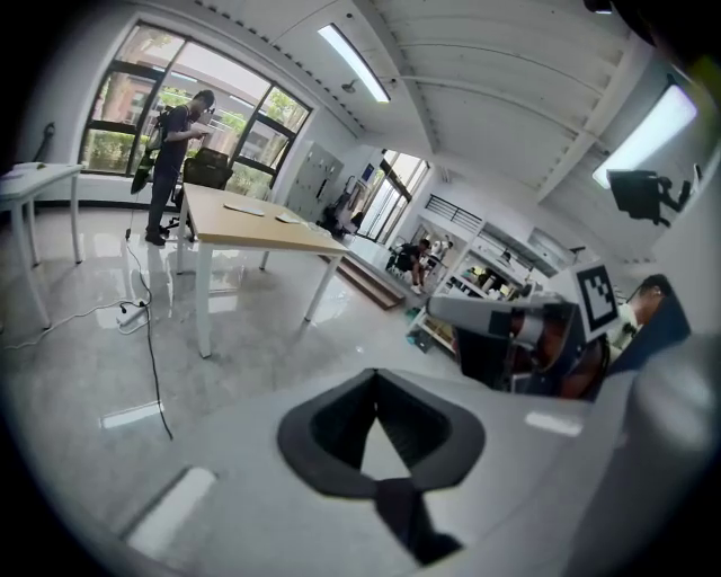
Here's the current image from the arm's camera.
What's the depth to the slippers at (243, 207)? 87 cm
What's the range from the camera to the spot at pixel (290, 156)? 259 cm
How far off is the slippers at (243, 207) from the spot at pixel (335, 298)? 142 cm
Which is at less depth: the spot at pixel (373, 130) or the spot at pixel (341, 176)? The spot at pixel (373, 130)
